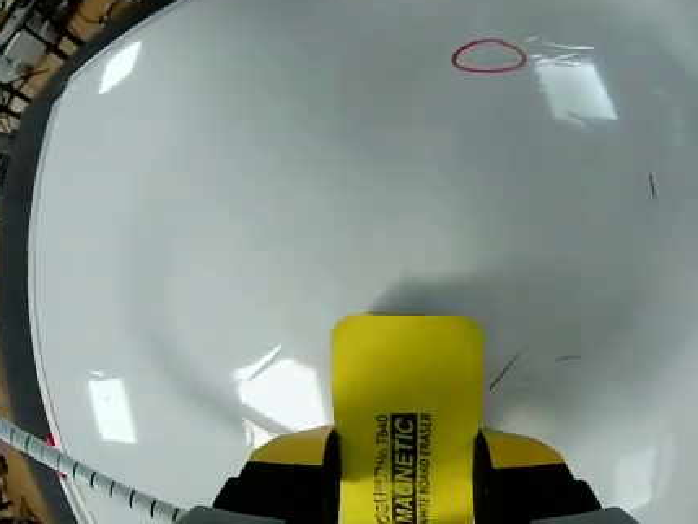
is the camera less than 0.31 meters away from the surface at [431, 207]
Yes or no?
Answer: yes
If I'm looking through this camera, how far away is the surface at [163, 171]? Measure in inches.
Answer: 6.9 inches
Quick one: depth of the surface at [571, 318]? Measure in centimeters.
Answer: 12.5 centimeters
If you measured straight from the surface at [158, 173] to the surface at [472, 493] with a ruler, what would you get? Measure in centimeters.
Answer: 21.5 centimeters
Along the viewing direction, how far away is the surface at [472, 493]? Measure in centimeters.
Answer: 8.2 centimeters
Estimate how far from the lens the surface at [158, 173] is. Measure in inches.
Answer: 6.9 inches
